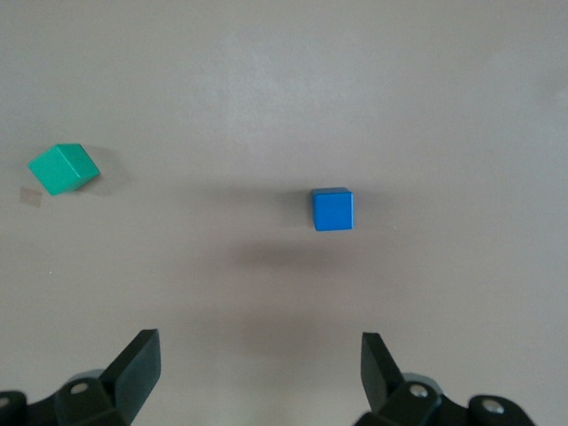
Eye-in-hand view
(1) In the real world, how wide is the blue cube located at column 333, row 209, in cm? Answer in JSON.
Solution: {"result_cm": 5.4}
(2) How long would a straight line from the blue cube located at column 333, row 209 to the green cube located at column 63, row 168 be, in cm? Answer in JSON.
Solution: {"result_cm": 34.6}
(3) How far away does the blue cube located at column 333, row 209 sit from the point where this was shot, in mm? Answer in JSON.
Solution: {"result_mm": 449}
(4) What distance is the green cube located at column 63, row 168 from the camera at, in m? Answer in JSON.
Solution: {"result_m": 0.429}
